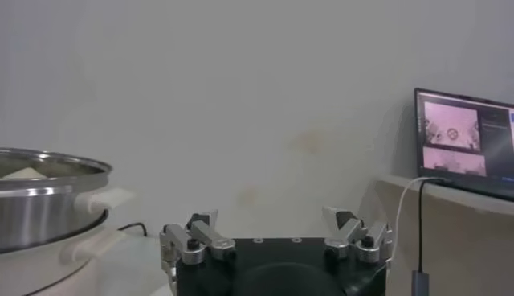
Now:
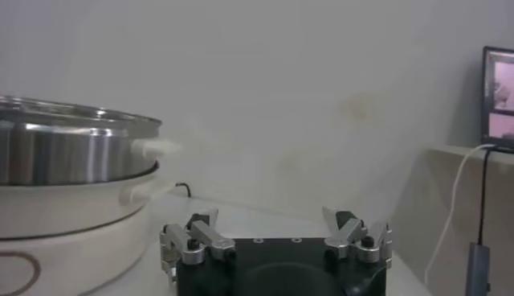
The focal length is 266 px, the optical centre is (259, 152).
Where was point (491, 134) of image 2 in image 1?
[425, 166]
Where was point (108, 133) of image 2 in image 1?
[48, 192]
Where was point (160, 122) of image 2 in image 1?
[109, 168]
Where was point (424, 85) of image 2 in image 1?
[368, 121]
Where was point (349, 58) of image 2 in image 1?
[301, 96]
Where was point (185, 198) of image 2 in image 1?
[141, 237]
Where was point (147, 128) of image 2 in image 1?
[94, 180]
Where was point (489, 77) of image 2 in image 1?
[420, 115]
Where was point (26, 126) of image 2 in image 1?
out of view
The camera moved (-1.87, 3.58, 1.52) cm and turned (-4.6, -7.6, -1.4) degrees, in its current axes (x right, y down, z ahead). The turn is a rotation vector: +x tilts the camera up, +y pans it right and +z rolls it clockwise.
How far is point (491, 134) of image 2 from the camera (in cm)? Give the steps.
In image 1: (425, 166)
Lens distortion: small
Corrected for the turn = (425, 166) rotated by (4.6, 7.6, 1.4) degrees = (478, 150)
Parallax in y = 150 − 134 = 16 px
Pixels from centre = 150 − 152 = -2 px
Depth = (focal length × move down − pixels from centre × move ahead) ÷ parallax = (266 × 3.58 − (-2) × 1.52) ÷ 16 = (952.28 − (-3.04)) ÷ 16 = 955.32 ÷ 16 = 59.7 cm
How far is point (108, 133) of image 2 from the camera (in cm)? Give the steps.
In image 1: (48, 192)
Lens distortion: small
Corrected for the turn = (48, 192) rotated by (4.6, 7.6, 1.4) degrees = (101, 164)
Parallax in y = 164 − 133 = 31 px
Pixels from centre = 164 − 152 = 12 px
Depth = (focal length × move down − pixels from centre × move ahead) ÷ parallax = (266 × 3.58 − 12 × 1.52) ÷ 31 = (952.28 − 18.24) ÷ 31 = 934.04 ÷ 31 = 30.1 cm
